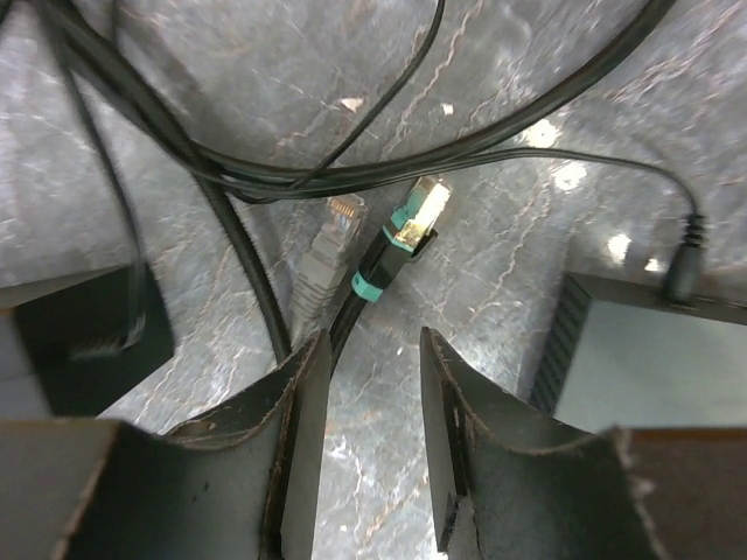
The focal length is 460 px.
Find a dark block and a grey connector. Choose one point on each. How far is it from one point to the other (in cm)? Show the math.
Dark block: pixel (82, 338), depth ~ 12.5 cm
Grey connector: pixel (328, 250), depth ~ 14.6 cm
Gap across the image ~ 7.1 cm
Depth gap = 14.6 - 12.5 = 2.1 cm
Total distance = sqrt(gap across the image**2 + depth gap**2) = sqrt(7.1**2 + 2.1**2) = 7.4 cm
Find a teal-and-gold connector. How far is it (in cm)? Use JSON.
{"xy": [411, 223], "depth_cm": 13.8}
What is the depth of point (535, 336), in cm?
15.8
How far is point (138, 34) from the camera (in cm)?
13.8
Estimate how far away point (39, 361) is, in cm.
11.2
